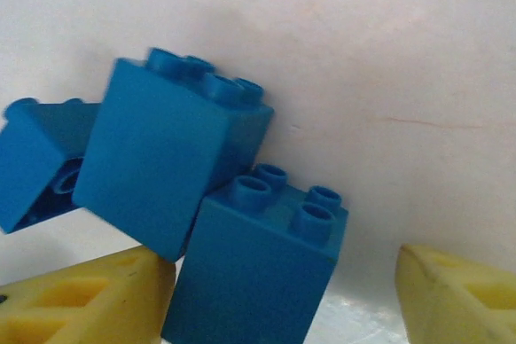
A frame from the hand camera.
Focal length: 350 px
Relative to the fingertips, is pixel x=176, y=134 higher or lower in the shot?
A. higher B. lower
A. higher
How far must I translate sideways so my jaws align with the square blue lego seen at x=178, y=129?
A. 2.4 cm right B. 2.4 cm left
B. 2.4 cm left
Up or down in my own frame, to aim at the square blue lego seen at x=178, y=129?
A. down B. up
B. up
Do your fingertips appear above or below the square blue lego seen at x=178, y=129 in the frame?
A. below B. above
A. below
